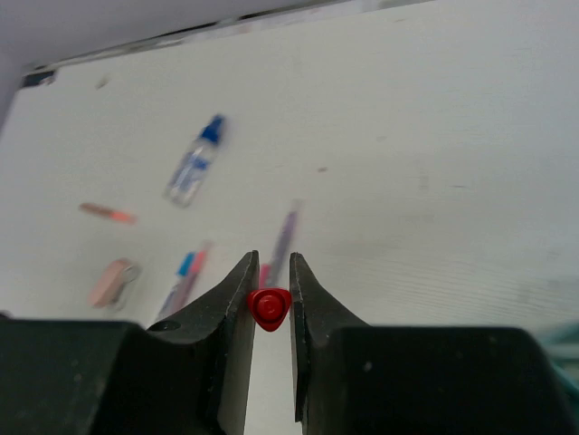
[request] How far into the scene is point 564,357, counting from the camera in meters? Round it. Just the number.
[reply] 0.26
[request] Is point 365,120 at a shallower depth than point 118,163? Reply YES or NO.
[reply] YES
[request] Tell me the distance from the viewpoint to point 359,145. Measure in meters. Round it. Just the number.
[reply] 0.40
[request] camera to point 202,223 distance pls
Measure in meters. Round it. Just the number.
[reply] 0.45
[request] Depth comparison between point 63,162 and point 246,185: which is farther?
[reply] point 63,162
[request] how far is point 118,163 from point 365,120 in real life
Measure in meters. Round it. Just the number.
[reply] 0.38
